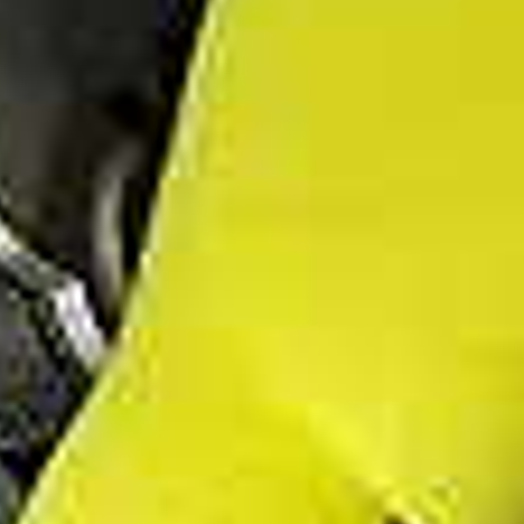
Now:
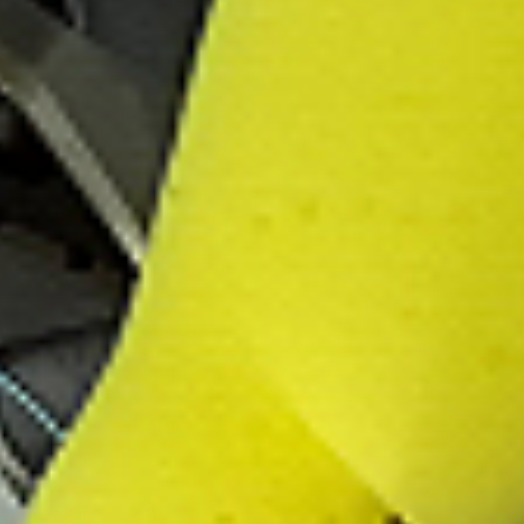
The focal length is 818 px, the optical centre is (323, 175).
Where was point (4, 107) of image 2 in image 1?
out of view
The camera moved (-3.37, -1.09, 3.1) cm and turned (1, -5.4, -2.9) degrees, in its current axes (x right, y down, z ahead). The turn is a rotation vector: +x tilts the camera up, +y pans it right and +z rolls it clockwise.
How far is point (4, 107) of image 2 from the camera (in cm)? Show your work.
Same point in image 1: out of view, so can't triangulate
Estimated depth: about 24.8 cm
